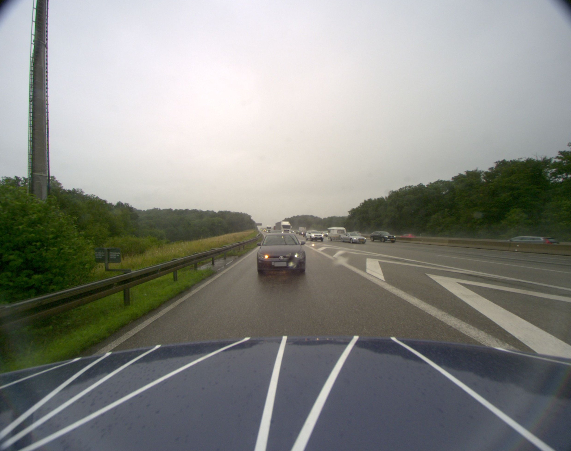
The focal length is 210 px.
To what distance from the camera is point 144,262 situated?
10.7 m

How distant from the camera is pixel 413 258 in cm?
1207

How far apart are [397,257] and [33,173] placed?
39.9 m

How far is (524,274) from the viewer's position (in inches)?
310

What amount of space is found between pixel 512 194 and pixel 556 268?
64998 millimetres

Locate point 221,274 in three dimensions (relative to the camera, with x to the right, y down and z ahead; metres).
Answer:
(-2.54, 1.95, 8.36)

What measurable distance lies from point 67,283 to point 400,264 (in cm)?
1109

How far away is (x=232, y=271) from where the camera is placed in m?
8.62

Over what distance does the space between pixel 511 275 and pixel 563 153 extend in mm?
64926

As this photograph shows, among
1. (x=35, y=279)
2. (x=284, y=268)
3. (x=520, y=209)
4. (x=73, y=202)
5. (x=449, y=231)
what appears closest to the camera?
(x=35, y=279)

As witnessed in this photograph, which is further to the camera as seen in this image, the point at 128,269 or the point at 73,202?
the point at 73,202

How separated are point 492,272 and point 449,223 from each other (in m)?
75.6

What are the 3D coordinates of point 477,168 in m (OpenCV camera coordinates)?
(62.50, -18.29, 68.91)

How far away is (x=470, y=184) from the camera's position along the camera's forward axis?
70.6 meters

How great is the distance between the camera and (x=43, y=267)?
3254 mm

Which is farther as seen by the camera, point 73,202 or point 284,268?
point 73,202

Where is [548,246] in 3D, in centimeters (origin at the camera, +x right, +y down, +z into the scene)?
(2111, 168, 1685)

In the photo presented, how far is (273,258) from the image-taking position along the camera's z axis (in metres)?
6.86

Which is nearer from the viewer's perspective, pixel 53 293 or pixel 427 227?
pixel 53 293

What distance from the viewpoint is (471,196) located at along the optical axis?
66093 mm

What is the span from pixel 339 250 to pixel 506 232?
62895 mm

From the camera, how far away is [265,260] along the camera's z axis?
7183 mm

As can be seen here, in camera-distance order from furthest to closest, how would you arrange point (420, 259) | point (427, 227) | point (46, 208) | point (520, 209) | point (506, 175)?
1. point (427, 227)
2. point (506, 175)
3. point (520, 209)
4. point (420, 259)
5. point (46, 208)
